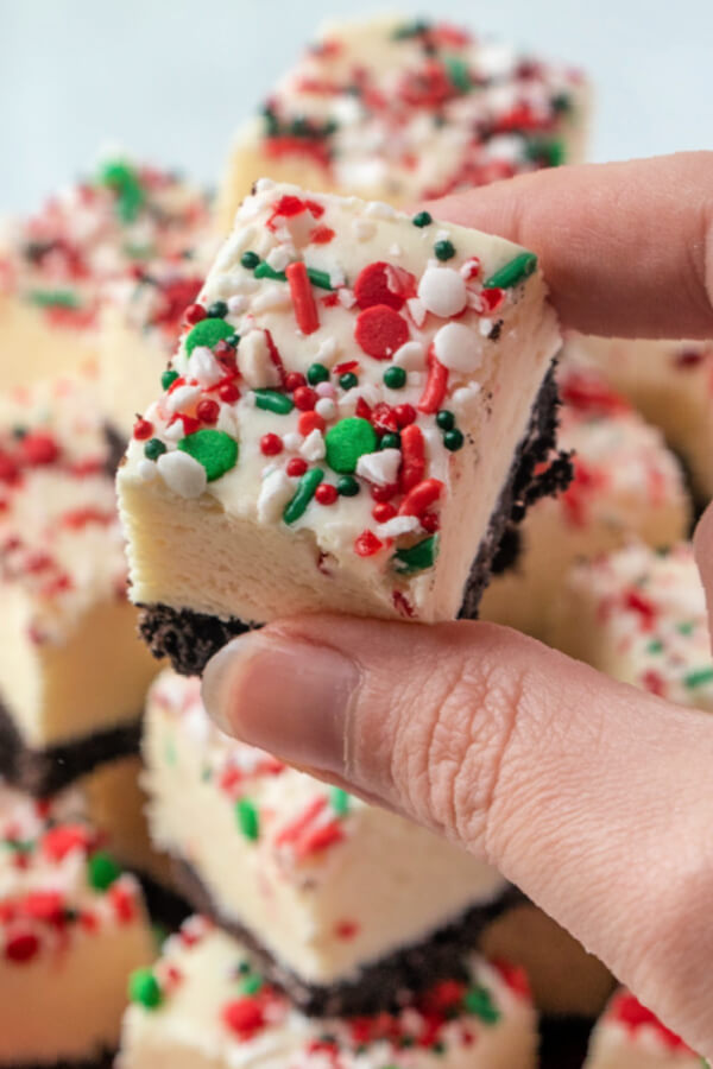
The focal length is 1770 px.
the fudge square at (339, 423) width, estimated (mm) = 30
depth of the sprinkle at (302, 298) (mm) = 137
